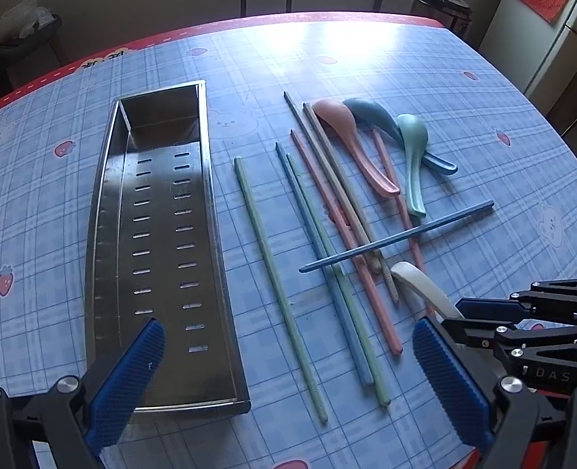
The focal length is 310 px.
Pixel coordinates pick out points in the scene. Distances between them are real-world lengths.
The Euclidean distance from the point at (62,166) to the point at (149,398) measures 25 centimetres.
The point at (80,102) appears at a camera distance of 31 centimetres.
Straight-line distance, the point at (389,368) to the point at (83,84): 49 centimetres.
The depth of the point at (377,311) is 22 centimetres.
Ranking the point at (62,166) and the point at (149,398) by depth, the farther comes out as the point at (62,166).
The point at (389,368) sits 20 centimetres from the camera.
